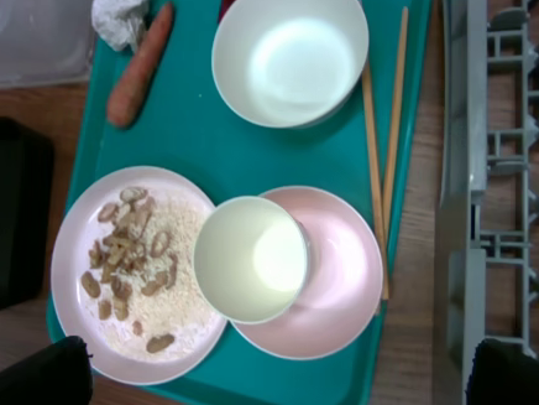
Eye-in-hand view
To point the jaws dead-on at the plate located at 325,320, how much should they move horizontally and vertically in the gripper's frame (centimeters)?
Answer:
Shift 3.3 cm to the right and 12.6 cm down.
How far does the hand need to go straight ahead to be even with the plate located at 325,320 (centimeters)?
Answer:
Something like 16.7 cm.
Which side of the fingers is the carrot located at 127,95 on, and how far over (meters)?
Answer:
Estimate: 0.139 m to the left.
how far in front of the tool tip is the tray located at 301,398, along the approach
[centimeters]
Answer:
Around 15.6 cm forward.
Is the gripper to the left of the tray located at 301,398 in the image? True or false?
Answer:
true
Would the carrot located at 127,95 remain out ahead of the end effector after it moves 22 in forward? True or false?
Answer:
false
